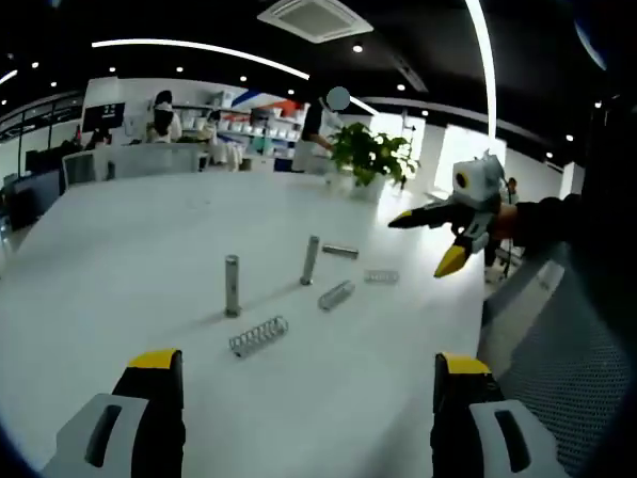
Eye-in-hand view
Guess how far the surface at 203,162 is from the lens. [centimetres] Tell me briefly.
Measured from the camera, the surface at 203,162 is 249.9 cm away.

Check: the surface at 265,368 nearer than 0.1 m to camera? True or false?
false

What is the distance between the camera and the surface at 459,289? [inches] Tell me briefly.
Relative to the camera, the surface at 459,289 sits at a depth of 13.0 in.

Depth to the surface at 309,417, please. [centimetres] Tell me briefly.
The camera sees the surface at 309,417 at a depth of 11.4 cm.

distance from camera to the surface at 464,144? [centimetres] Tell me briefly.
From the viewpoint of this photo, the surface at 464,144 is 358.1 cm away.

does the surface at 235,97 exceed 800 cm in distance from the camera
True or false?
false

